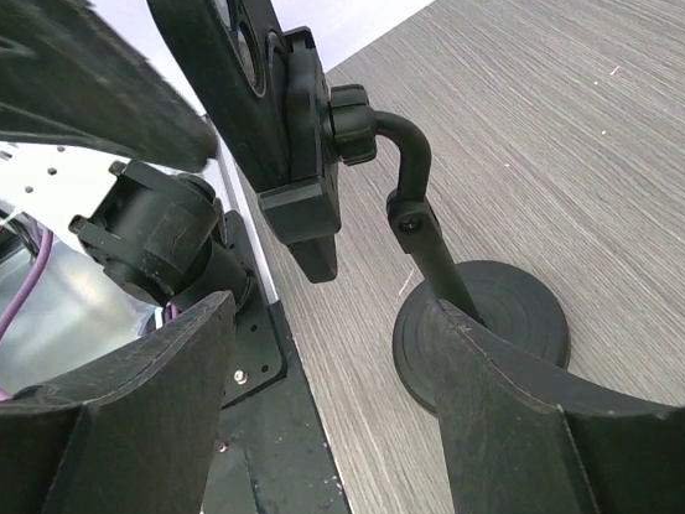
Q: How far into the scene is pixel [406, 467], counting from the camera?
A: approximately 298 mm
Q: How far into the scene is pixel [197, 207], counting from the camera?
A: approximately 335 mm
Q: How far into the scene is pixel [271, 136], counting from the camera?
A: approximately 137 mm
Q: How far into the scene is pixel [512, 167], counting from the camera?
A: approximately 386 mm
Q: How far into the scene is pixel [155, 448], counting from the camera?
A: approximately 88 mm
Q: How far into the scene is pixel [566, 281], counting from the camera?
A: approximately 318 mm
